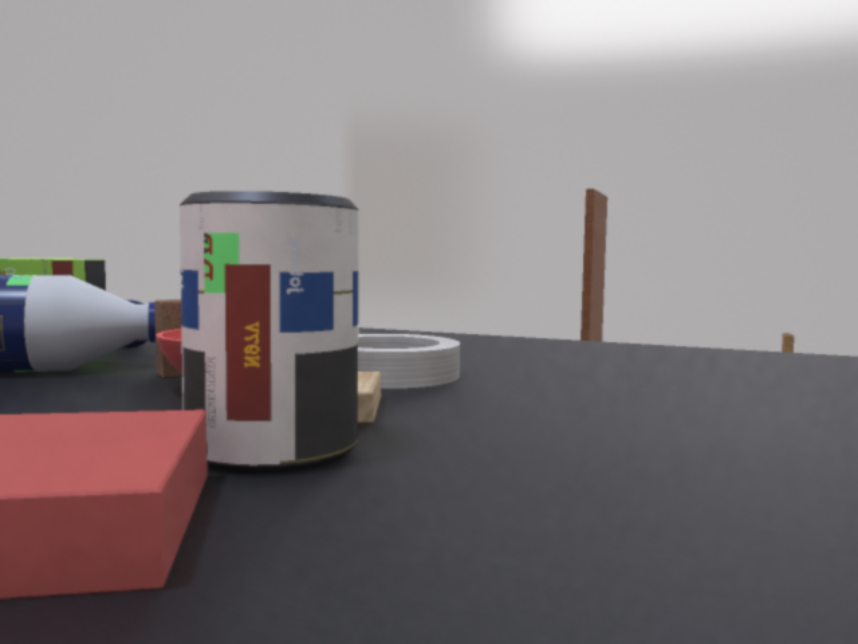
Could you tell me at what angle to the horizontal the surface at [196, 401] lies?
90°

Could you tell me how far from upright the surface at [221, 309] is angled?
0°

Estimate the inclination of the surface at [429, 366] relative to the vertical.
0°

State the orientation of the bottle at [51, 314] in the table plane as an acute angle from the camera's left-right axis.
16°

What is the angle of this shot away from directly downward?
85°

